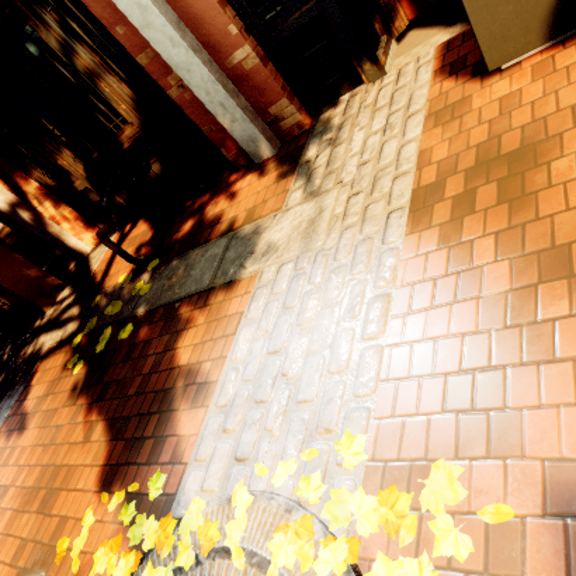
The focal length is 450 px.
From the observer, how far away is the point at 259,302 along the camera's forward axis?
3.28m

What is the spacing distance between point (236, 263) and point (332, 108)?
1846 millimetres

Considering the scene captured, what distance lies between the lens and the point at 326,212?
3.42 meters

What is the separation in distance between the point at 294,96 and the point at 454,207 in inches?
104

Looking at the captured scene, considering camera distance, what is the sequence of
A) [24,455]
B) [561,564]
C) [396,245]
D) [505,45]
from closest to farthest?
1. [561,564]
2. [396,245]
3. [505,45]
4. [24,455]

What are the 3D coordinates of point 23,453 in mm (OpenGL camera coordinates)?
(-2531, -1629, -4528)

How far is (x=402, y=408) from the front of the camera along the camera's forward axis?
1.93 meters

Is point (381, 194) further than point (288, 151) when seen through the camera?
No

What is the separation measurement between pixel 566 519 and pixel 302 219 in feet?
9.03

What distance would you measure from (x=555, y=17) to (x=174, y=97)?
3479 millimetres

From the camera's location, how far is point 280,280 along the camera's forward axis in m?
3.27

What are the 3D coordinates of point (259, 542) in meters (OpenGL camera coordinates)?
(-0.13, -1.18, -1.96)

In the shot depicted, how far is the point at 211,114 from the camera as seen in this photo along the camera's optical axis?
4.95m

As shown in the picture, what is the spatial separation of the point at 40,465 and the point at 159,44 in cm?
382

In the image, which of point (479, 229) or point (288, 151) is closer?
point (479, 229)

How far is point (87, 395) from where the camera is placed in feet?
14.2

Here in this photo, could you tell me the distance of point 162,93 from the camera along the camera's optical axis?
5.29 meters

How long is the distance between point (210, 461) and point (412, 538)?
139cm

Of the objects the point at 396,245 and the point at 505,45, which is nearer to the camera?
the point at 396,245

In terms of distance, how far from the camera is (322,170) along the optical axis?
3888 mm

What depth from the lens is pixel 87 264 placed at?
7.09 metres

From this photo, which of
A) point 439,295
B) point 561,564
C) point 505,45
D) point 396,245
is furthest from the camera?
point 505,45

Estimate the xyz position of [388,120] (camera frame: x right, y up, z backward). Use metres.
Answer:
(0.81, 1.29, -3.66)
